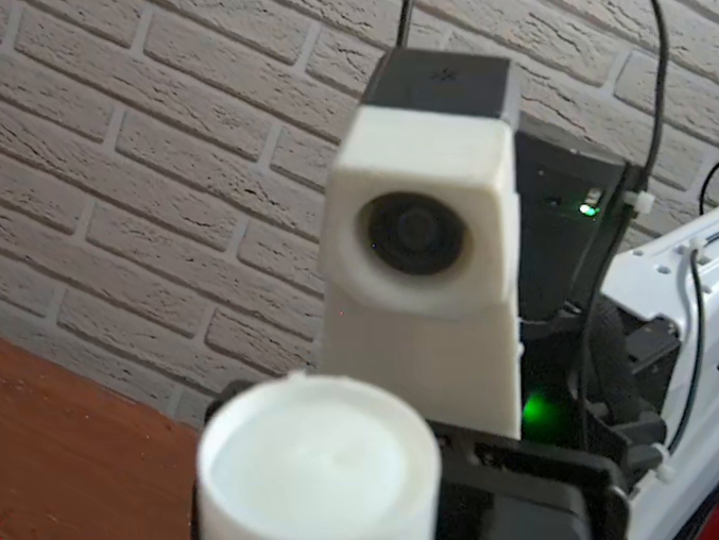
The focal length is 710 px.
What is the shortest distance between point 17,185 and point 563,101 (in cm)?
53.2

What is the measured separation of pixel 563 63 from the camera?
661 mm

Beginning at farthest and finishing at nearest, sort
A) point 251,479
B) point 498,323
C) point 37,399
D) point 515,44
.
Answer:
point 515,44 → point 37,399 → point 498,323 → point 251,479

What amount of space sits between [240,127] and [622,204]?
1.635 ft

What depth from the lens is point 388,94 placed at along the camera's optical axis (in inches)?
5.50

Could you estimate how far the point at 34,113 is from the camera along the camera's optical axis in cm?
66.7

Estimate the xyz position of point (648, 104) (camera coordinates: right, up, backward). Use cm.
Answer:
(26.3, 14.4, -67.4)

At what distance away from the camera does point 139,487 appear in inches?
22.91

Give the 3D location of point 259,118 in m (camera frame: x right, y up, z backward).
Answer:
(-0.098, 0.135, -0.671)

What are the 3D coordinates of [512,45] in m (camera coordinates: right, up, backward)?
(0.136, 0.192, -0.655)

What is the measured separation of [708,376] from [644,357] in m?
0.136

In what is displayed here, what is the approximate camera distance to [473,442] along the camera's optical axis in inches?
6.95

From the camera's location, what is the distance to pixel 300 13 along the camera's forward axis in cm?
64.4

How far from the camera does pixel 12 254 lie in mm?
705

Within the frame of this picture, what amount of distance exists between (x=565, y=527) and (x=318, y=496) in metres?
0.103

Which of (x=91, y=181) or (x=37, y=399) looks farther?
(x=91, y=181)

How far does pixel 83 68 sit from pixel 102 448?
32.7 cm

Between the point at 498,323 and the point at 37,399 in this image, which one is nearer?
the point at 498,323

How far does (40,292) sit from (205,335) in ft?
0.567

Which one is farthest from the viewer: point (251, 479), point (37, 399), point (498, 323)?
point (37, 399)

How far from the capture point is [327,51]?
25.78 inches

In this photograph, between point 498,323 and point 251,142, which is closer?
point 498,323

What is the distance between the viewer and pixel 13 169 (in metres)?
0.682
